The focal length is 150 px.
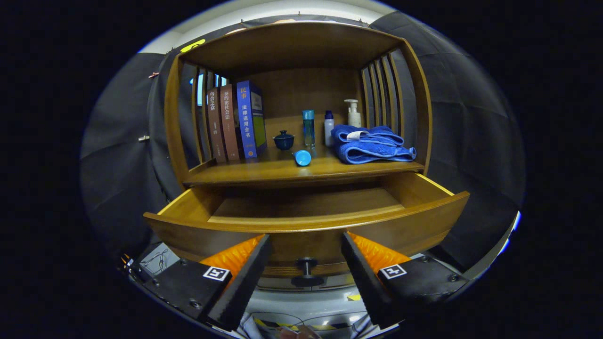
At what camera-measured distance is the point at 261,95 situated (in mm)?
500

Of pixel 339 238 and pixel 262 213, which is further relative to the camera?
pixel 262 213

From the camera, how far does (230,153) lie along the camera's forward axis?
16.80 inches

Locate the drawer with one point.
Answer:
(306, 221)

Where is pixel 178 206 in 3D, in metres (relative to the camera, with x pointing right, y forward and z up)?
(-0.259, 0.230, -0.072)

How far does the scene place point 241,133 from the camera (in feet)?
1.350

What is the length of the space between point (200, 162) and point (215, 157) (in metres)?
0.062

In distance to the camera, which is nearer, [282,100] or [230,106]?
[230,106]

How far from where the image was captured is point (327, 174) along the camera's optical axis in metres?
0.274

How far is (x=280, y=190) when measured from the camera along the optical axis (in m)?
0.446

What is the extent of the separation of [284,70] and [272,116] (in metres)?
0.231

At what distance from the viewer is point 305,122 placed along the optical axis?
1.533 feet

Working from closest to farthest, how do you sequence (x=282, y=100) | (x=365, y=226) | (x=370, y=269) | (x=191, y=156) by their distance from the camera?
(x=370, y=269), (x=365, y=226), (x=282, y=100), (x=191, y=156)

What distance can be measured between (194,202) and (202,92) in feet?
1.195

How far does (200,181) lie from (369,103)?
60.2 centimetres

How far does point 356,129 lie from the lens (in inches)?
14.63

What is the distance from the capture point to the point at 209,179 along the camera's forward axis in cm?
27.7

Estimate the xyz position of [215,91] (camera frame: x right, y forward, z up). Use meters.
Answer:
(-0.259, 0.325, 0.281)
